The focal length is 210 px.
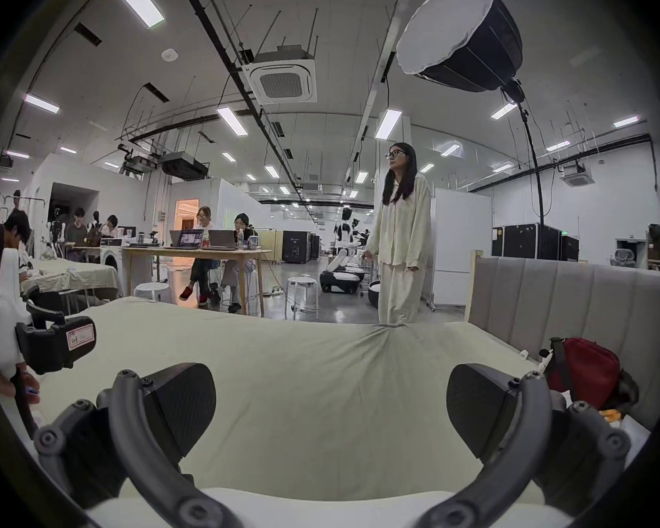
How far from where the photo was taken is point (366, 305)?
2.948 m

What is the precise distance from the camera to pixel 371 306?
2.875 meters

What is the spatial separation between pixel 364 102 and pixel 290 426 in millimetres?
6332

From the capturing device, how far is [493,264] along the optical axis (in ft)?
2.476

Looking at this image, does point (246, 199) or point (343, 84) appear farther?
point (246, 199)

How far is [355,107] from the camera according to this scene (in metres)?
4.802

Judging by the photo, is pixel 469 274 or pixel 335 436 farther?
pixel 469 274

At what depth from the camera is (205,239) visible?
1987 millimetres

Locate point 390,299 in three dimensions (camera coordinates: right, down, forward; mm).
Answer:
(408, 243, 1356)

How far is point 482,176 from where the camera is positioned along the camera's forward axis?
6.219 metres

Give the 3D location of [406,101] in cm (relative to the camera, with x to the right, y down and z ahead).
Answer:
(201.7, -433.6, 420.2)

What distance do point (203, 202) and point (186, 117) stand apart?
293.7 cm

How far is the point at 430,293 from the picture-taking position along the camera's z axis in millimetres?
2871

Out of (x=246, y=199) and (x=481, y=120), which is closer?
(x=481, y=120)

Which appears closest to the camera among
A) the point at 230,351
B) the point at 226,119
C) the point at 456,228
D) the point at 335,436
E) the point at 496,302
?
the point at 335,436

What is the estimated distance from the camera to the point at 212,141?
19.701ft

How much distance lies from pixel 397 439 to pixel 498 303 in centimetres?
73.8

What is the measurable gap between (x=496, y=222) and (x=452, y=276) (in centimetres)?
533.0

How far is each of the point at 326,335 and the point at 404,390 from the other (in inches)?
16.00

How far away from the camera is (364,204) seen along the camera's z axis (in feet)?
24.645

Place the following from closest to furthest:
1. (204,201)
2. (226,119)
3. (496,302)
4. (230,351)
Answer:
(230,351) < (496,302) < (226,119) < (204,201)

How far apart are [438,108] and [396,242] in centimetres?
561.0

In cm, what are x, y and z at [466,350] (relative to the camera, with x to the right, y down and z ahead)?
(49.7, 31.6, 61.5)
